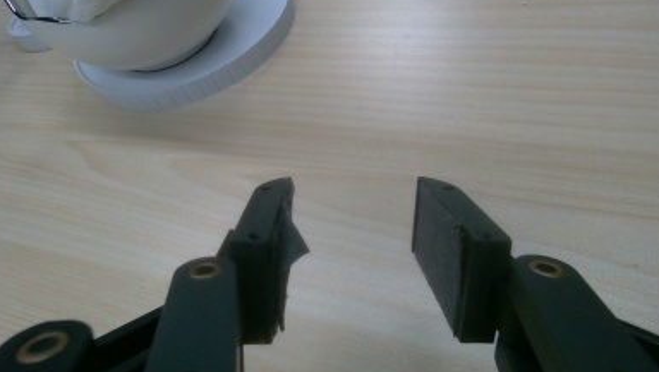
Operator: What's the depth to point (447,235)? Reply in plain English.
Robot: About 8.3 centimetres.
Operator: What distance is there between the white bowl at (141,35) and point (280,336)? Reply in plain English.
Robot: My estimate is 16.8 centimetres.
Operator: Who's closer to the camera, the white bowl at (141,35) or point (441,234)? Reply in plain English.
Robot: I'd say point (441,234).
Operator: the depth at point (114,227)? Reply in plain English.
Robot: The camera is 19.4 centimetres from point (114,227).
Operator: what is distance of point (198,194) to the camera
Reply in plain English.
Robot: Somewhere near 19.5 centimetres.
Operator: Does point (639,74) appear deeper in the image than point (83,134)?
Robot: No
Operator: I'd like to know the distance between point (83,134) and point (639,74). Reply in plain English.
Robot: I get 31.6 centimetres.
